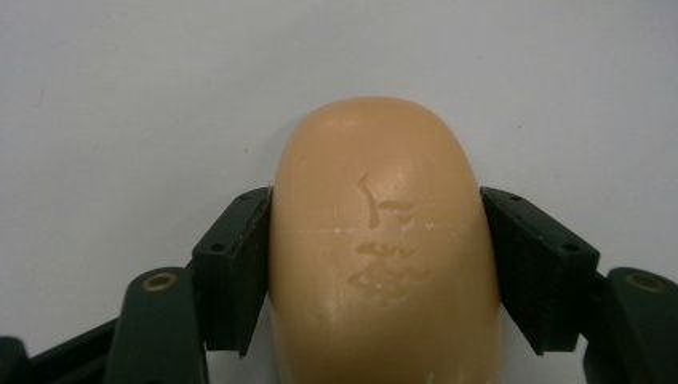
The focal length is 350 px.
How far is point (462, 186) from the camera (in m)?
0.081
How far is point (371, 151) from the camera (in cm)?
8.1
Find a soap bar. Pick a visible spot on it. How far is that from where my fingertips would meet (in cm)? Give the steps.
Where the fingertips would meet: at (368, 215), depth ≈ 11.4 cm
Soap bar: at (387, 316), depth ≈ 6.7 cm
Ahead = object depth - fingertip depth = 6.7 - 11.4 = -4.7 cm
Right of the fingertips ≈ 0.0 cm
Down from the fingertips ≈ 1.6 cm
Total distance = √(ahead² + right² + down²) = √((-4.7)² + 0.0² + 1.6²) = 5.0 cm
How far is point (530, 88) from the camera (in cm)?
12.7
